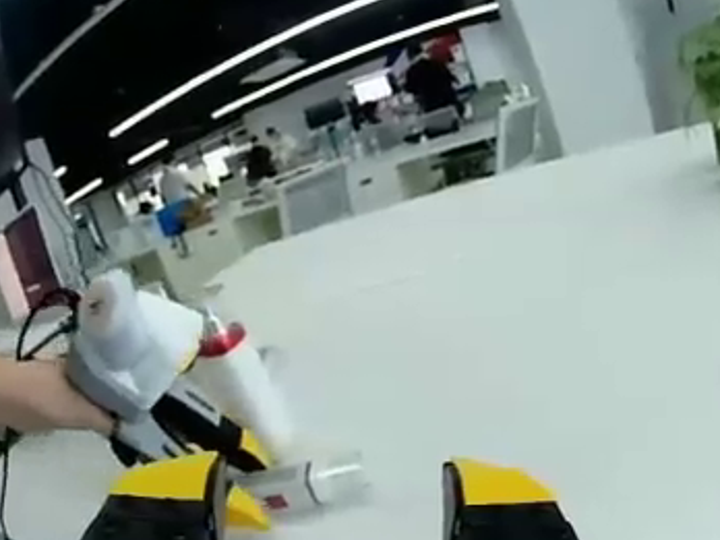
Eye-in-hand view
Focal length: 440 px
Q: How much extra distance from the camera does the point at (456, 267) have compared with the red-collared bottle at (226, 348) (centimetres)?
A: about 33.6 cm
Q: How far does the point at (203, 205) lie from the point of view of this shot (centimetres)?
A: about 324.5 cm
Q: The point at (524, 443) is it farther from camera than the point at (98, 447)?
A: no
